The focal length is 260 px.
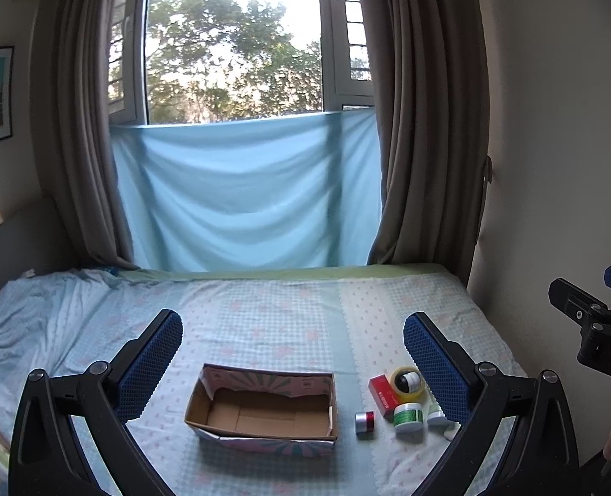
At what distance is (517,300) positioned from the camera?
736 mm

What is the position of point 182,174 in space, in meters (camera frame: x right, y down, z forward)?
(-0.562, -0.335, 1.075)

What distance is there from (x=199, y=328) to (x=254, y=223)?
574mm

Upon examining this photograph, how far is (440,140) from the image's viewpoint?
83.8 centimetres

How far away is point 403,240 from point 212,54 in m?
1.169

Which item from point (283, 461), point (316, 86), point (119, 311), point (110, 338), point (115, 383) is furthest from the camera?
point (316, 86)

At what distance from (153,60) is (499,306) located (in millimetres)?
1885

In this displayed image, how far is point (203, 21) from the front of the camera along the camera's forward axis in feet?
2.601

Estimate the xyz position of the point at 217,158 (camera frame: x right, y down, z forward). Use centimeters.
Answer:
(-38.2, -38.9, 105.5)

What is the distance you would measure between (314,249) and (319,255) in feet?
0.157

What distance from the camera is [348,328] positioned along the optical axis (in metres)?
0.782

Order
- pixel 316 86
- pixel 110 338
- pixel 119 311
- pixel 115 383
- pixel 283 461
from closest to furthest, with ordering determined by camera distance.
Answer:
pixel 115 383, pixel 283 461, pixel 110 338, pixel 119 311, pixel 316 86

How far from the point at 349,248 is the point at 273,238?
1.229ft

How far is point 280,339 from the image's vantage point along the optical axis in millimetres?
752

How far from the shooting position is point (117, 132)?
93.7 centimetres

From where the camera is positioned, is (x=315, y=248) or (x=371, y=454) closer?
(x=371, y=454)

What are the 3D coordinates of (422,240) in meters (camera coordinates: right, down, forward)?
(0.502, -0.031, 1.057)

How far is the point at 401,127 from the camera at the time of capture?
0.805 m

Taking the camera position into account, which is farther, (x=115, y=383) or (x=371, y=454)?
(x=371, y=454)

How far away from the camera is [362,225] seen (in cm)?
123.2

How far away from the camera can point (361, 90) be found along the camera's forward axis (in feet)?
3.116

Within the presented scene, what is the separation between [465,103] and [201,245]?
1355mm

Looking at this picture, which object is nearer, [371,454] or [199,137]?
[371,454]
